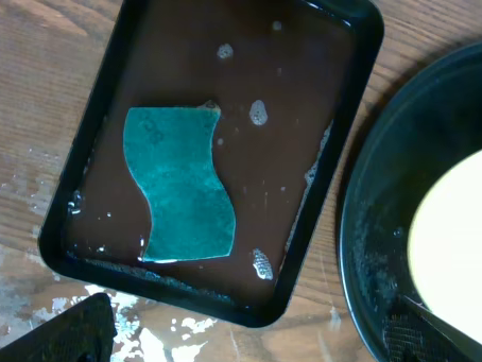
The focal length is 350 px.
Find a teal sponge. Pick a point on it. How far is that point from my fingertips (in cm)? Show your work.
Where the fingertips would meet: pixel (247, 314), depth ≈ 9.5 cm
Teal sponge: pixel (178, 185), depth ≈ 27.8 cm
Forward = object depth - fingertip depth = 27.8 - 9.5 = 18.3 cm
Right of the fingertips ≈ -5.7 cm
Down from the fingertips ≈ -3.9 cm
Total distance = sqrt(forward^2 + right^2 + down^2) = sqrt(18.3^2 + (-5.7)^2 + (-3.9)^2) = 19.6 cm
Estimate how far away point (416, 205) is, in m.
0.321
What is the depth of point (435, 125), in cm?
31.9
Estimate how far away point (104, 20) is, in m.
0.266
